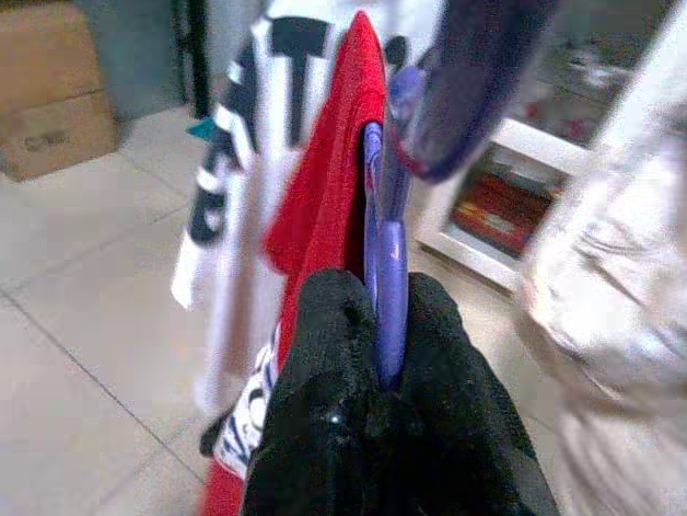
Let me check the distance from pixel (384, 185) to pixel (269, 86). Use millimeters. 287 mm.
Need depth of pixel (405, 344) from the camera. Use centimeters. 7.3 cm.
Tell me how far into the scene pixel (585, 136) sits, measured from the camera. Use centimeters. 95.6 cm.
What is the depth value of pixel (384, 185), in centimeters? 7.2 cm.
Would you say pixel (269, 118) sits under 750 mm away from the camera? Yes.
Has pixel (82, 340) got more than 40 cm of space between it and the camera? Yes.
